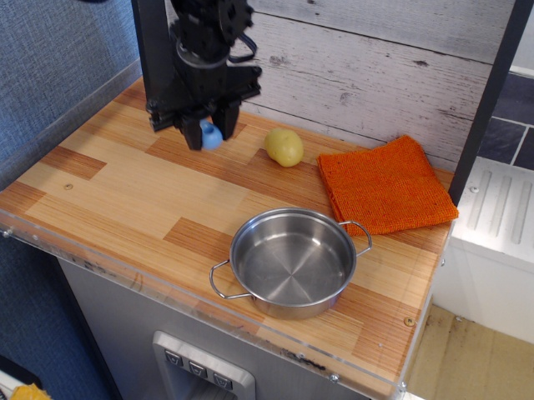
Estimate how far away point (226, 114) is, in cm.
43.8
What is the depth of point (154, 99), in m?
0.40
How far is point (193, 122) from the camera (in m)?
0.42
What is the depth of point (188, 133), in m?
0.43
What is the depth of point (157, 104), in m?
0.40
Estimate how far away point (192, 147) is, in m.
0.45
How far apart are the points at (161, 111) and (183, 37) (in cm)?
6.5
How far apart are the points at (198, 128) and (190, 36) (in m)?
0.09
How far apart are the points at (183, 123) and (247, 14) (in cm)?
10.4
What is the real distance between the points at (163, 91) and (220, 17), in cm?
10.1
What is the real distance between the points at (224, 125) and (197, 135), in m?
0.03
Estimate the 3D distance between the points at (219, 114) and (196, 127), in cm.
3.6
